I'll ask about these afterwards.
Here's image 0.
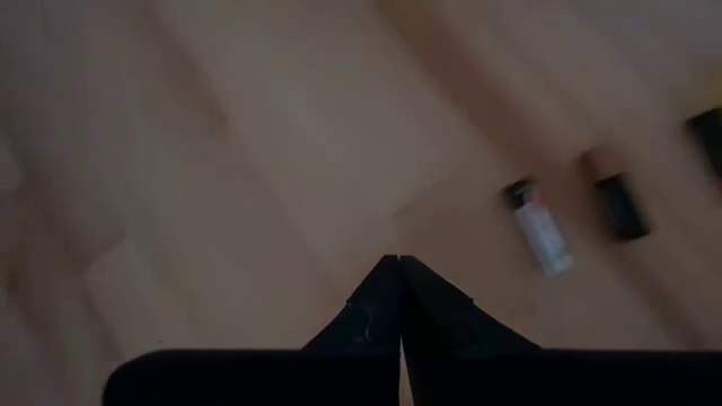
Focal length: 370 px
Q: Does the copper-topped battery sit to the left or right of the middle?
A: Right
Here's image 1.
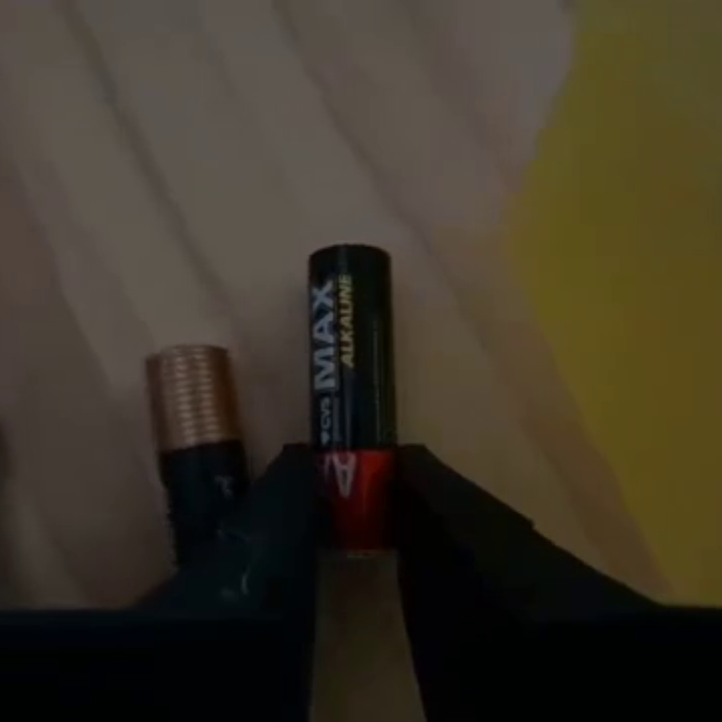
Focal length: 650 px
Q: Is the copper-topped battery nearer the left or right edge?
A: Left
